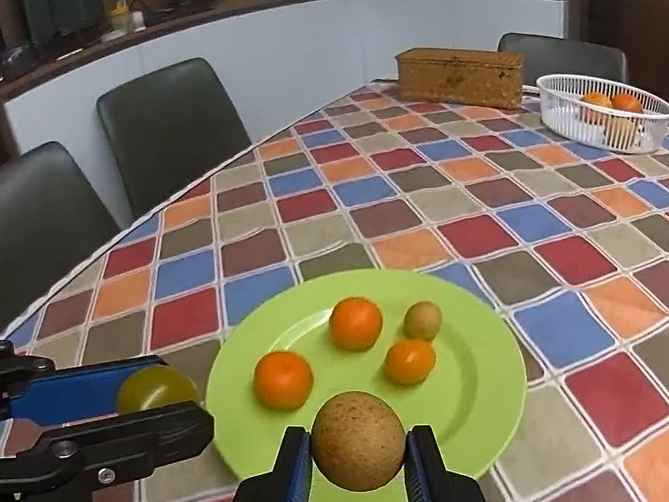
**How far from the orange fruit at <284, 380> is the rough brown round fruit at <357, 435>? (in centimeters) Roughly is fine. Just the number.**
19

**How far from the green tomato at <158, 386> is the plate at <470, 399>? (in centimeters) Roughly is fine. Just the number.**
21

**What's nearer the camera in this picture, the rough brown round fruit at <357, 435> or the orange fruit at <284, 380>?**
rough brown round fruit

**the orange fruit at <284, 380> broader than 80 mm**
No

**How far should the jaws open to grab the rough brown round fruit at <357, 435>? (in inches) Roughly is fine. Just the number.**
1

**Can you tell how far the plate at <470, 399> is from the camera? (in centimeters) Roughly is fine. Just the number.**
29

